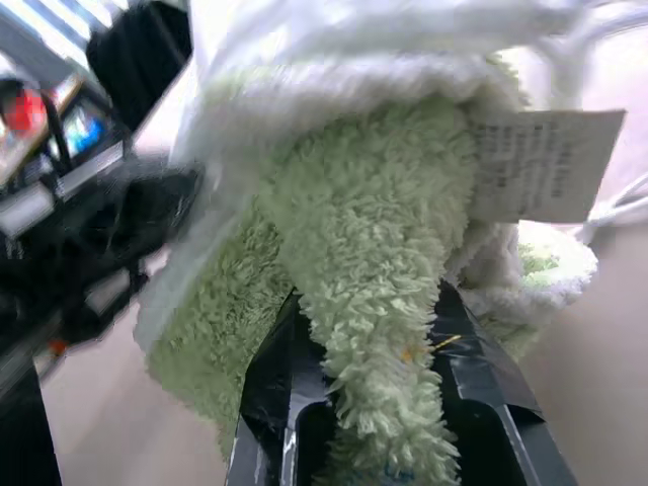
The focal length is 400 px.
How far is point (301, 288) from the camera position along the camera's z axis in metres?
0.07

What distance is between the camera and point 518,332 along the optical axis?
0.10 m

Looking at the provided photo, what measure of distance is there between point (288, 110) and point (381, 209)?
0.93 inches

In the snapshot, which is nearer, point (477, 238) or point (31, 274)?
point (477, 238)

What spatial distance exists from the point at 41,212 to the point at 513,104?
12.1 centimetres

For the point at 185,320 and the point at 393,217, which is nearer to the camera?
the point at 393,217

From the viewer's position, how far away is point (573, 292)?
0.326 feet

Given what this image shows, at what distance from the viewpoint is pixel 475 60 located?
0.216 feet

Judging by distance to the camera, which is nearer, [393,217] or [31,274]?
[393,217]

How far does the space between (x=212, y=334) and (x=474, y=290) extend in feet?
0.21

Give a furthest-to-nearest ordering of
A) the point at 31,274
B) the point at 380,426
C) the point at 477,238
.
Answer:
the point at 31,274 → the point at 477,238 → the point at 380,426

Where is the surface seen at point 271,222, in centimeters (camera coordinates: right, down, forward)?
(-0.9, -0.4, 8.2)

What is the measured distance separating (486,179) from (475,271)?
0.082 ft

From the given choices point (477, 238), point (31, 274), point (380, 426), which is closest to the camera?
point (380, 426)

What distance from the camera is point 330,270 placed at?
0.06m

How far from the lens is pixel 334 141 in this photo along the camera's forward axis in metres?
0.07

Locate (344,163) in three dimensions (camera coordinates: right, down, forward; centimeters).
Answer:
(0.5, -1.3, 6.8)

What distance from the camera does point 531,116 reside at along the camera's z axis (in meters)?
0.07

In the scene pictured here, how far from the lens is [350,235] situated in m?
0.06

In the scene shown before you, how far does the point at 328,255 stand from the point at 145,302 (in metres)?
0.07

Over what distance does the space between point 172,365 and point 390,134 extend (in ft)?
0.26

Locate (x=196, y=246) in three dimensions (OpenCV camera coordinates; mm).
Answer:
(-30, 1, 98)

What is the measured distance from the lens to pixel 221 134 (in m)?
0.08
